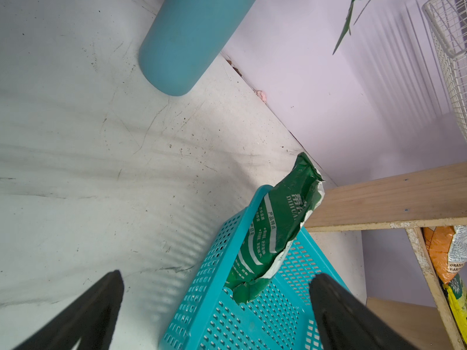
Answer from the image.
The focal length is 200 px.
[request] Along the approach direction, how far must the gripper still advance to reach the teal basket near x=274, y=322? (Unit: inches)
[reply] The along-axis distance from the fingertips to the teal basket near x=274, y=322 works out to 5.7 in.
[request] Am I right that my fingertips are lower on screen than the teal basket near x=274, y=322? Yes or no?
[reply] No.
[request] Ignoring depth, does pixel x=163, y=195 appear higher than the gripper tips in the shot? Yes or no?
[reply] Yes.
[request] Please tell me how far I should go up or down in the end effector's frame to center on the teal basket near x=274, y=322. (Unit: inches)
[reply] The up/down move of the end effector in its own frame that lines it up with the teal basket near x=274, y=322 is 12.2 in down.
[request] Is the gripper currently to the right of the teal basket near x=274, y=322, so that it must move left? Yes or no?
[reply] no
